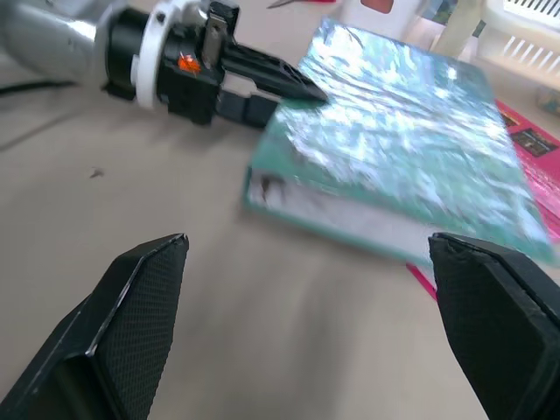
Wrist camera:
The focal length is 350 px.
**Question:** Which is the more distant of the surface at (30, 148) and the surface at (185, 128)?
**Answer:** surface at (185, 128)

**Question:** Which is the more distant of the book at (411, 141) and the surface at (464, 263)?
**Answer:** book at (411, 141)

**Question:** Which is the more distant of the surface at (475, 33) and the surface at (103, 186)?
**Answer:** surface at (475, 33)

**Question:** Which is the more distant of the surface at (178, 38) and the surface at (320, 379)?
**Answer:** surface at (178, 38)

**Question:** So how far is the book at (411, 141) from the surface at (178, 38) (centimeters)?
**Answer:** 15.3

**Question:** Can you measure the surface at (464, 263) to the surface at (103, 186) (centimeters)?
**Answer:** 20.2

